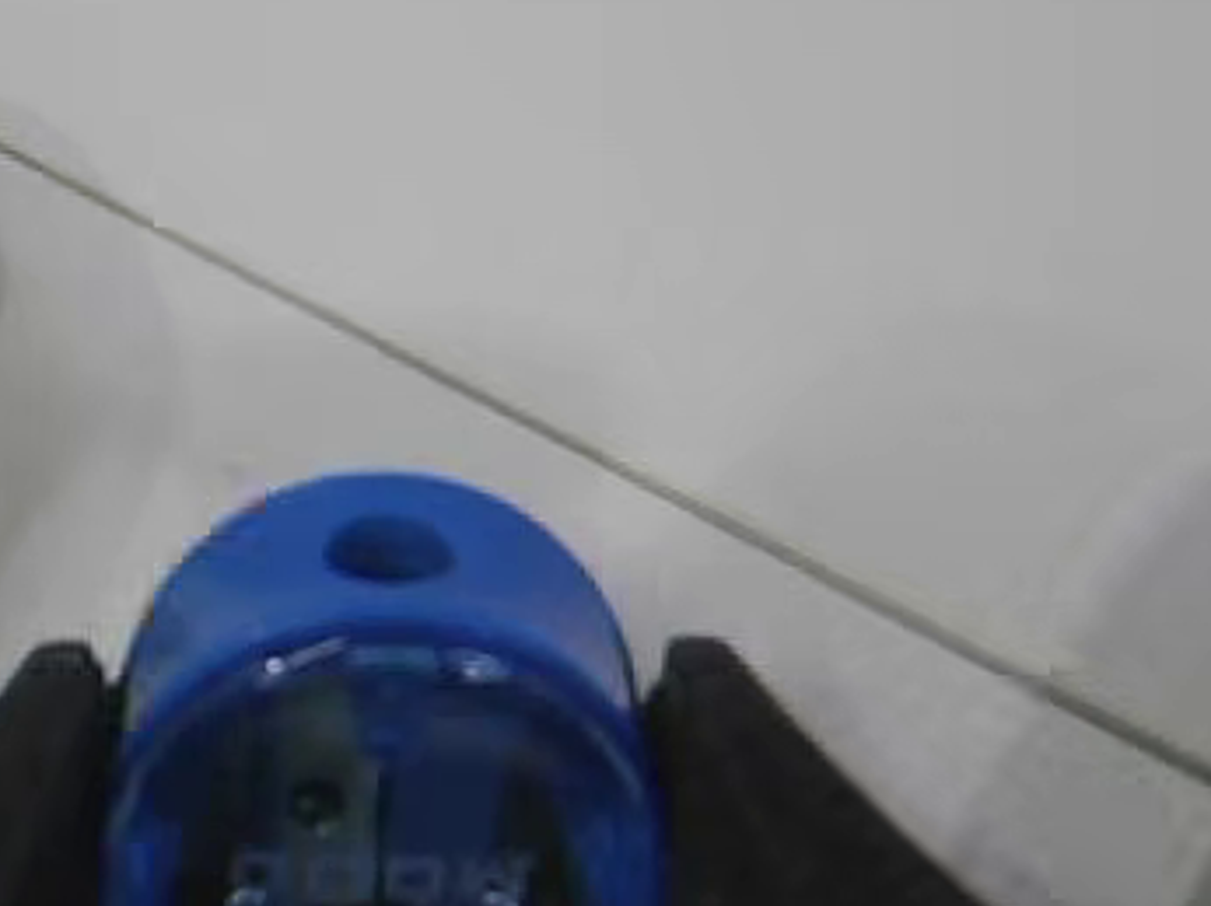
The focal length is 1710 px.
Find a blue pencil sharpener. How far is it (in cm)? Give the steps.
Pixel: (383, 830)
Edge pixels: (117, 776), (652, 797)
Span in pixels = sqrt((652 - 117)**2 + (797 - 776)**2) = 535 px
True span ~ 3.2 cm
Distance from the camera = focal length * true span / span in pixels = 1710 * 3.2 / 535 = 10.2 cm
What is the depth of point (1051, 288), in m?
0.402
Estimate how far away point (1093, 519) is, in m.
0.365
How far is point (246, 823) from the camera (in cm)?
10.5
